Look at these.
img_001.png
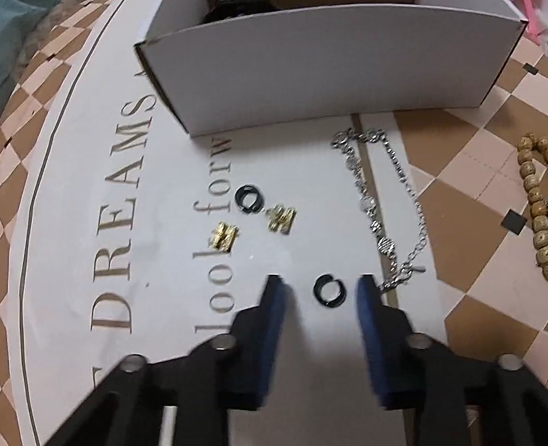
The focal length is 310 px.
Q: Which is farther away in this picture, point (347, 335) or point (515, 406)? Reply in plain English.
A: I think point (347, 335).
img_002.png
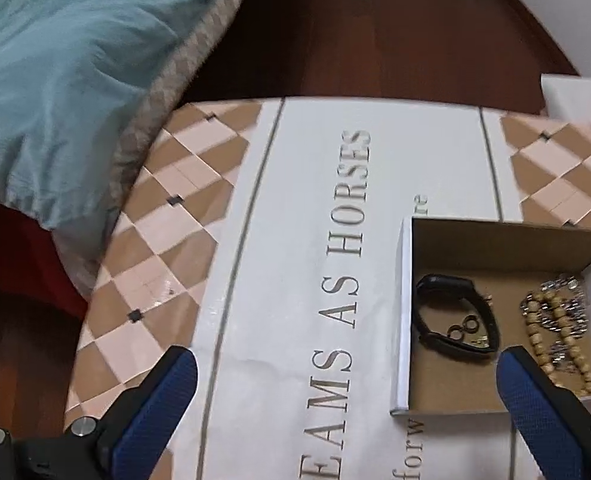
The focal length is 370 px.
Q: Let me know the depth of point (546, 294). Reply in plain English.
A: Somewhere near 233mm.
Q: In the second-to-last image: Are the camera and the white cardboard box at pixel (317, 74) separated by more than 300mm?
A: No.
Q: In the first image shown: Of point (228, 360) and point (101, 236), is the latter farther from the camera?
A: Yes.
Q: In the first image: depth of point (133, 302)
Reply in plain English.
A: Close to 139mm.
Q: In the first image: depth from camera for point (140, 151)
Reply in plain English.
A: It's roughly 170mm from the lens.
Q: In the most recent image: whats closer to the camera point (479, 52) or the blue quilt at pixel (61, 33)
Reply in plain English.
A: Should be the blue quilt at pixel (61, 33).
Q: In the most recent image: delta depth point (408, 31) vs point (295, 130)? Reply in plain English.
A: Point (408, 31) sits 869mm further back.
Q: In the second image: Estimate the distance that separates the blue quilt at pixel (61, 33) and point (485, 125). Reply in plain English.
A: Somewhere around 512mm.
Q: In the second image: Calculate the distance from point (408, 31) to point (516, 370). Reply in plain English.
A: About 1499mm apart.
